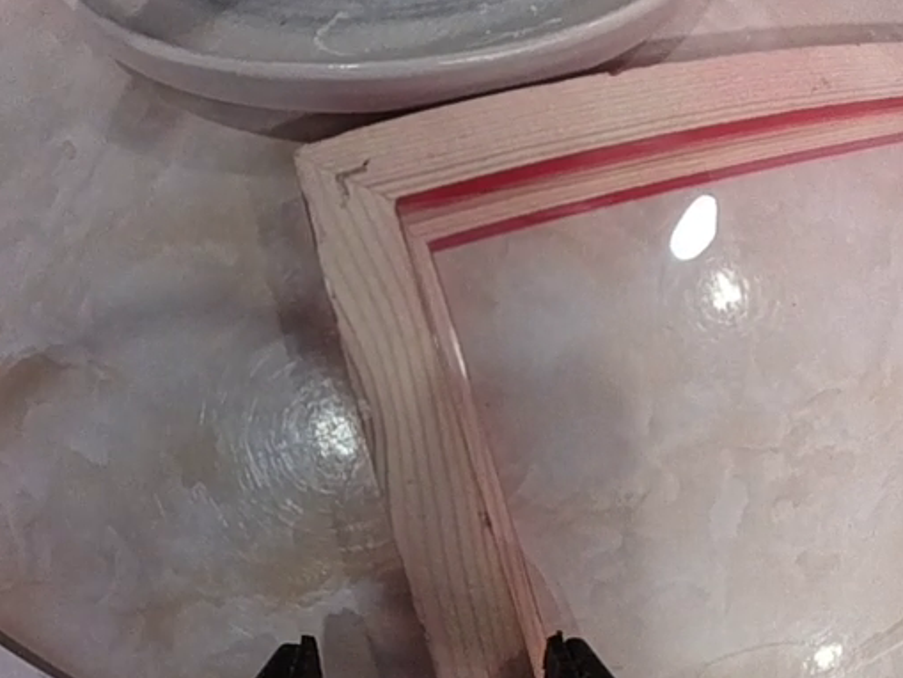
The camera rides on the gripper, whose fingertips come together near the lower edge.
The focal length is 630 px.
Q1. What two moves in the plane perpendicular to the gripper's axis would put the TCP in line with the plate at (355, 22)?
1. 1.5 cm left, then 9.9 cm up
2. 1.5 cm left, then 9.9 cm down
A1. 1

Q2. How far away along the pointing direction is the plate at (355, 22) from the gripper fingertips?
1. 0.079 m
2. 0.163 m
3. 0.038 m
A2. 1

